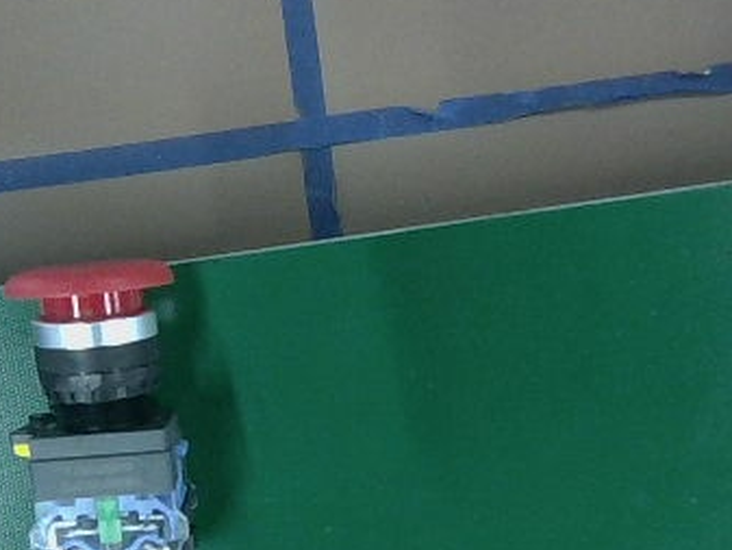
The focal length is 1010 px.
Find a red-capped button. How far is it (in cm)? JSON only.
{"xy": [92, 292], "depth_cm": 23.3}
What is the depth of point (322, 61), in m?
0.32
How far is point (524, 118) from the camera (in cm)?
32.5
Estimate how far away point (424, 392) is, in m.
0.26
